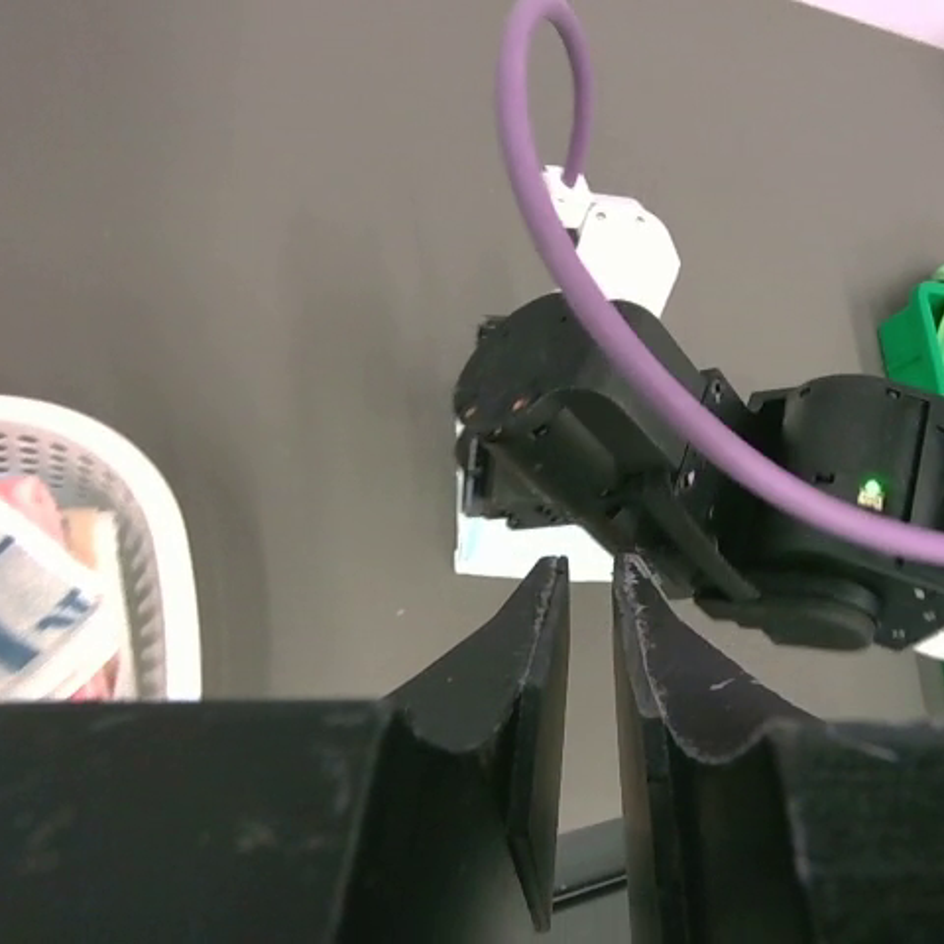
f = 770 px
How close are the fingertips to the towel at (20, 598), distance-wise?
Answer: Estimated at 25.3cm.
